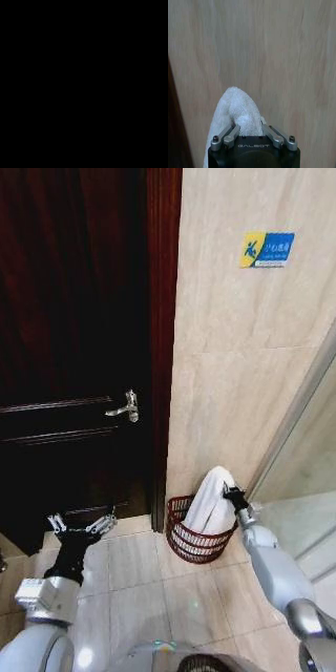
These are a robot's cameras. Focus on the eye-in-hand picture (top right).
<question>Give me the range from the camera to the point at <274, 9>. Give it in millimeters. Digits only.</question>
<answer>225</answer>
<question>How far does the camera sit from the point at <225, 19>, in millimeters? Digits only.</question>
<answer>222</answer>
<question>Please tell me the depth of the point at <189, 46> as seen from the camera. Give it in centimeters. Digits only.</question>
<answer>22.7</answer>
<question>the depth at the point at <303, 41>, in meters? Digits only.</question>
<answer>0.243</answer>
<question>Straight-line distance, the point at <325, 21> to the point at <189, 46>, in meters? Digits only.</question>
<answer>0.278</answer>
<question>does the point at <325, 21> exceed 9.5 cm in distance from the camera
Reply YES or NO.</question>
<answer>YES</answer>
